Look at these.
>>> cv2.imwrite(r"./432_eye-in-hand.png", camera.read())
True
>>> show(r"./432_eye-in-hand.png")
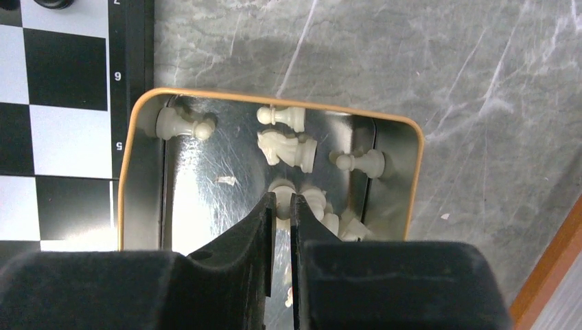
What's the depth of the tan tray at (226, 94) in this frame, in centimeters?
10.8 cm

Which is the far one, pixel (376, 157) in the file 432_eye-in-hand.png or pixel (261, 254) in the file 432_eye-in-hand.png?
pixel (376, 157) in the file 432_eye-in-hand.png

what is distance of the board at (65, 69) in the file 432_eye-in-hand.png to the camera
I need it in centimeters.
12.9 cm

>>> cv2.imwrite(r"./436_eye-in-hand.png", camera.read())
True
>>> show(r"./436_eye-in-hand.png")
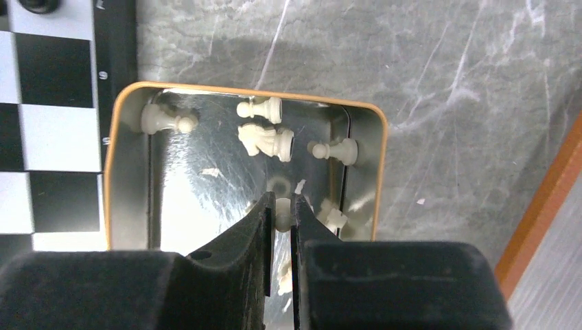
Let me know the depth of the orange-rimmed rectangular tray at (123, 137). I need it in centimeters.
12.8 cm

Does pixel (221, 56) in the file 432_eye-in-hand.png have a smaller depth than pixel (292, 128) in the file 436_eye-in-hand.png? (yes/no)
yes

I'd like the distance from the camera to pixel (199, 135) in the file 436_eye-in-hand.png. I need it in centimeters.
16.9 cm

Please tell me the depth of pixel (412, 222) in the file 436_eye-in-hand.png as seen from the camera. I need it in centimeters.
20.7 cm

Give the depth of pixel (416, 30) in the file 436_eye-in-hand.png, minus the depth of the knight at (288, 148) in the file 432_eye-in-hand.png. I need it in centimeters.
2.6 cm

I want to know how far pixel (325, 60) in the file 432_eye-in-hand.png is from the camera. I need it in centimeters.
16.1 cm

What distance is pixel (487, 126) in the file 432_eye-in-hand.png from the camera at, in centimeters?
18.4 cm

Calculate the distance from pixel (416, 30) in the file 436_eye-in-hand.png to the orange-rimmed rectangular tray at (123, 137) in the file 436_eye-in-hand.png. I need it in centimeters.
17.2 cm

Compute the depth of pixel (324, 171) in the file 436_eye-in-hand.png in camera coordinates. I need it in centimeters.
18.6 cm

